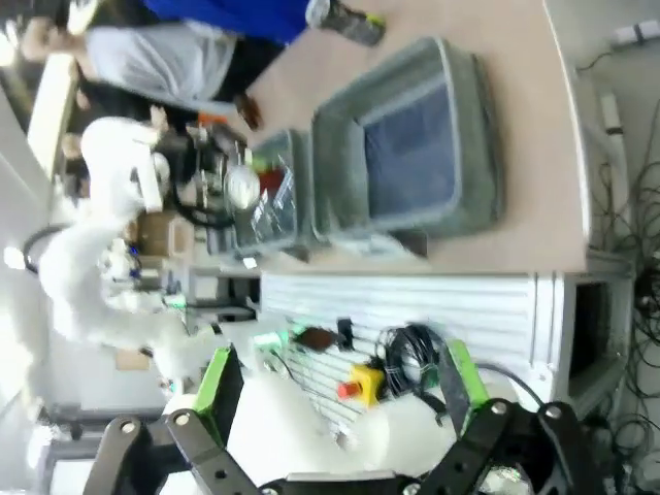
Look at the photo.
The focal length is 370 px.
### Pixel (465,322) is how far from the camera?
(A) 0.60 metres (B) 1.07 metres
(A)

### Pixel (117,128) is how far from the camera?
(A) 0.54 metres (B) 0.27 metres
(A)

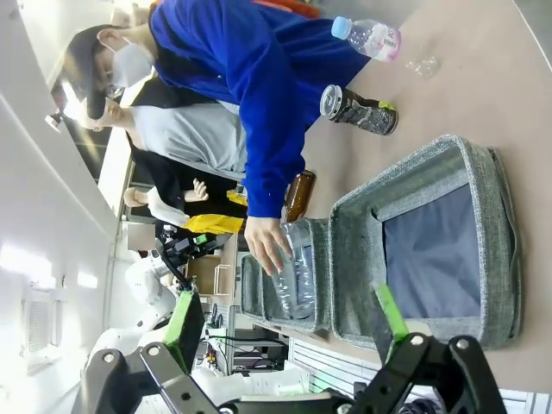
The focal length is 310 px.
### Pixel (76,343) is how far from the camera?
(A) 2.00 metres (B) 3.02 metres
(B)

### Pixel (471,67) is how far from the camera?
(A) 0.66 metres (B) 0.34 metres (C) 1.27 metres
(B)

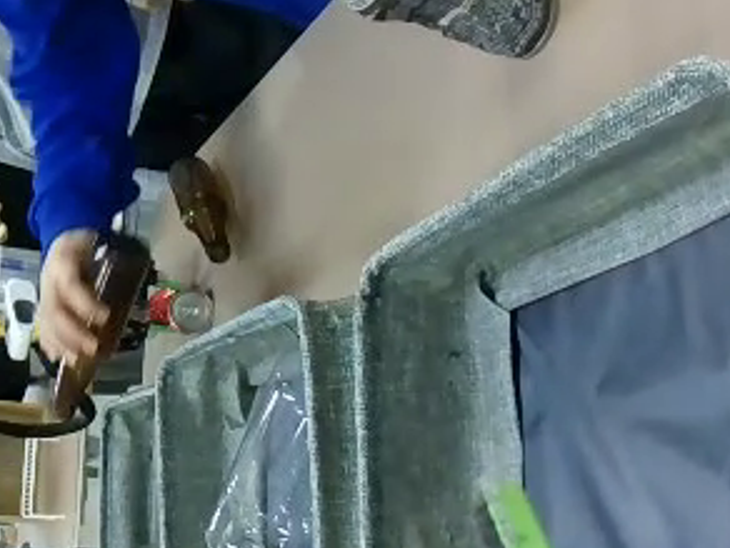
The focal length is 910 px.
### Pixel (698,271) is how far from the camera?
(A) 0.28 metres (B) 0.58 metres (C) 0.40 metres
(C)

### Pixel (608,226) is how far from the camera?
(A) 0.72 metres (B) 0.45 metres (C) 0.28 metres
(B)

